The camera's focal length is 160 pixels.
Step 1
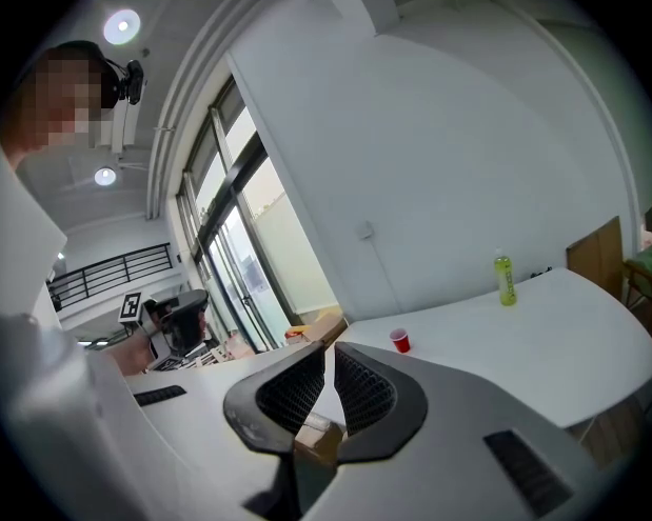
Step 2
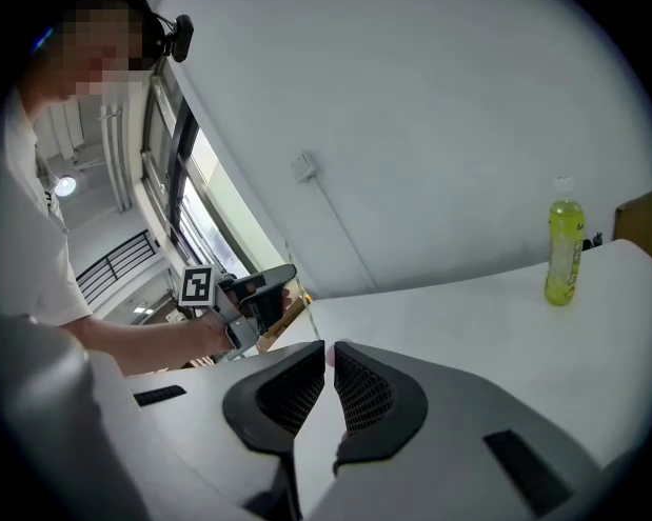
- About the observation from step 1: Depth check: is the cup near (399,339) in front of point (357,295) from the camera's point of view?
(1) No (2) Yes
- (2) Yes
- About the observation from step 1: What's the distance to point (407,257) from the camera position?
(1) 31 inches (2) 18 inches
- (1) 31 inches
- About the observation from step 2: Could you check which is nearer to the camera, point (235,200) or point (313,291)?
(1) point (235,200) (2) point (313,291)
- (2) point (313,291)
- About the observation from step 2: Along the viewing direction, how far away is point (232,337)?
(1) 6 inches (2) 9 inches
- (2) 9 inches
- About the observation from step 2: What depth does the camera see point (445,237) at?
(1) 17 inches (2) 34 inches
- (1) 17 inches
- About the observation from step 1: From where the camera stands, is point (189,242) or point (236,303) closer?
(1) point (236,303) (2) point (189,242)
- (1) point (236,303)
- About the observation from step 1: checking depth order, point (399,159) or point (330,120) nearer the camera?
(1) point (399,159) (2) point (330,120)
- (1) point (399,159)
